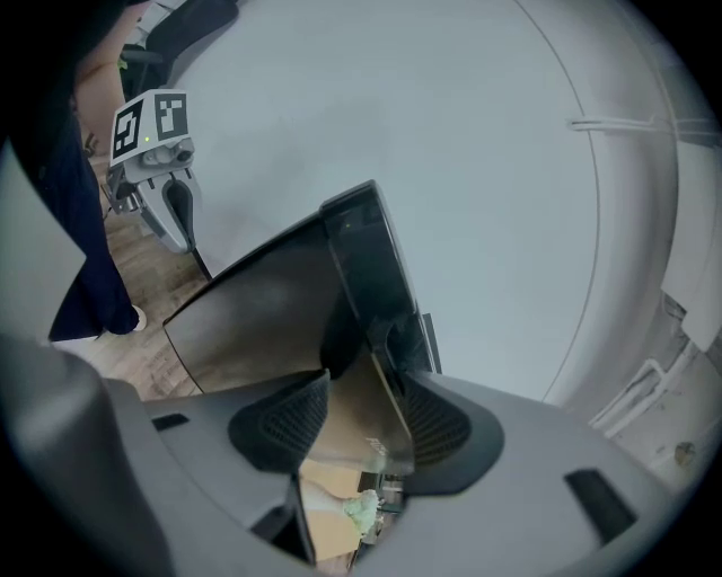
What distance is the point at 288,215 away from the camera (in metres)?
0.64

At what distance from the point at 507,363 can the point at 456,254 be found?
812 mm

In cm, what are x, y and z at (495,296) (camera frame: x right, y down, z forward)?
(57.7, 3.8, 63.8)

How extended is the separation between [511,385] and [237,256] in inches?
77.22

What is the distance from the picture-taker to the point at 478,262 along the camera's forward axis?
1.922 ft

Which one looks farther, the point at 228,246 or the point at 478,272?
the point at 228,246

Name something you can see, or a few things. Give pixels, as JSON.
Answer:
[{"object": "door", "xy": [282, 303]}]

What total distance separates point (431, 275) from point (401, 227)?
0.746 ft

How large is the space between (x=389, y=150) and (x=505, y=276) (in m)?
0.66

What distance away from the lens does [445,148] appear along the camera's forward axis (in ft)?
1.41

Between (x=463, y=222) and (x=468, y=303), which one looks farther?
(x=468, y=303)

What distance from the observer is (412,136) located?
1.425 feet

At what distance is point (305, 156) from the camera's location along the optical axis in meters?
0.52

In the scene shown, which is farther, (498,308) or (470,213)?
(498,308)

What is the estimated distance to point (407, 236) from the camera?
0.60 m

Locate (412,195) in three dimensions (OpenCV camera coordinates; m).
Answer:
(0.164, -0.317, 0.527)

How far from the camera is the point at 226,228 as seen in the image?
71.4cm

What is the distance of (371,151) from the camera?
18.91 inches
